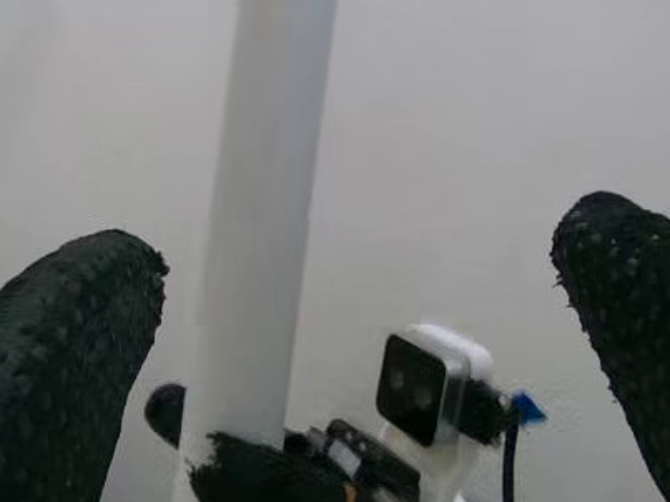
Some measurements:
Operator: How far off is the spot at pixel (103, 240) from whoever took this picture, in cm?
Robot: 9.3 cm
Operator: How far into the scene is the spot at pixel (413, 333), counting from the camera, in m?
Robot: 0.306 m
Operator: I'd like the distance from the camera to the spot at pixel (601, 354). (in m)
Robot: 0.093 m
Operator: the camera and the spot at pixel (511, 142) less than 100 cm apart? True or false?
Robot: true
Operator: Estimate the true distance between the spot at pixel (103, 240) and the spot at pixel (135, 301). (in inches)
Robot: 0.4 in
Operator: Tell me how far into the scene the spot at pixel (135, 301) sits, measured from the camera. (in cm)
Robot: 9.1 cm
